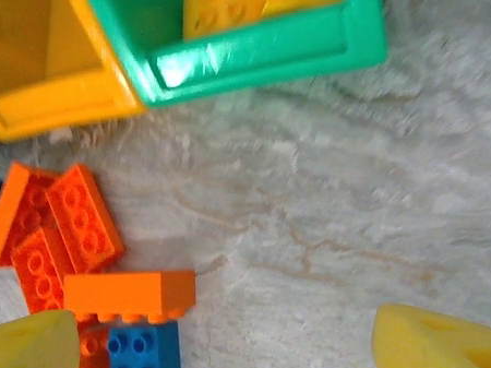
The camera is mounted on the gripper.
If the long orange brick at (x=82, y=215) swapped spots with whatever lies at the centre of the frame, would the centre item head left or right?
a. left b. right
a
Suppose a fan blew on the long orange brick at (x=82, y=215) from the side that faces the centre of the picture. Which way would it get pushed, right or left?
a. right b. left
b
